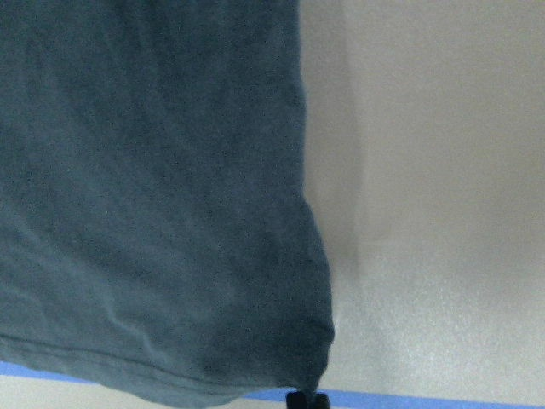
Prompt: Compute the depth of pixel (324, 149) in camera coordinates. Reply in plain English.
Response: That's 13.4 cm.

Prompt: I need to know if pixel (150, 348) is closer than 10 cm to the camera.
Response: No

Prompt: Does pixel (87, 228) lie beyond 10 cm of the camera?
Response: Yes

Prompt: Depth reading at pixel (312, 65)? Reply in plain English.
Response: Depth: 12.5 cm.

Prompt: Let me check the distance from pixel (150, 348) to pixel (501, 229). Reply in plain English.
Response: Straight line: 14.7 cm.

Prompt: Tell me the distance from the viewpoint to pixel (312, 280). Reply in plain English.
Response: Estimated at 14.9 cm.

